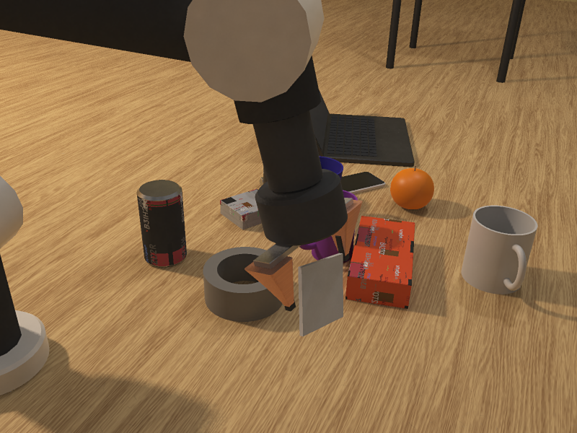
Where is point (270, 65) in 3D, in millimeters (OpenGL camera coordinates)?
(-14, 112, -416)

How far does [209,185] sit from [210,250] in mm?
244

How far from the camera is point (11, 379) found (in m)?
0.627

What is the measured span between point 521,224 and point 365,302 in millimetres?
269

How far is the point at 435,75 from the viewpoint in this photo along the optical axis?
75.69 inches

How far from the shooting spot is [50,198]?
3.460 ft

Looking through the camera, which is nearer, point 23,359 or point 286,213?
point 286,213

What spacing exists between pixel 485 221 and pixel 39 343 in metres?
0.648

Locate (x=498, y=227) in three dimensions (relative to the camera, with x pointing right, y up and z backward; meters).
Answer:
(0.326, -0.017, -0.867)

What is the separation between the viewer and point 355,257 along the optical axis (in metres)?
0.824

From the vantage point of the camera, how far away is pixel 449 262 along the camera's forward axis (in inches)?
35.26

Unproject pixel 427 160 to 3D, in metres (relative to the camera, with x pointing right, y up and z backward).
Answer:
(0.313, 0.126, -1.261)

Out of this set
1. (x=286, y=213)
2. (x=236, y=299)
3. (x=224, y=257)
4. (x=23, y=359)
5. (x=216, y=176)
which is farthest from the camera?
(x=216, y=176)

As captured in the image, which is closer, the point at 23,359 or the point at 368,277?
the point at 23,359

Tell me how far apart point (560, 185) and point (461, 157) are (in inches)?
8.61

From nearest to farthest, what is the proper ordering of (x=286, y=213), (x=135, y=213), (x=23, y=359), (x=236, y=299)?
(x=286, y=213)
(x=23, y=359)
(x=236, y=299)
(x=135, y=213)

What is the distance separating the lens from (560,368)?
2.270 ft

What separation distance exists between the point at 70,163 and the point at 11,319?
621 mm

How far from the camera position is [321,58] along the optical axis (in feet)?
6.902

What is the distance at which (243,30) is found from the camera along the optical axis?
0.407 meters

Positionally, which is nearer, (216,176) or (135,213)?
(135,213)

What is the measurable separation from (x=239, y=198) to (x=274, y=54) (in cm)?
60.9

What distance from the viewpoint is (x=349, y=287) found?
792mm
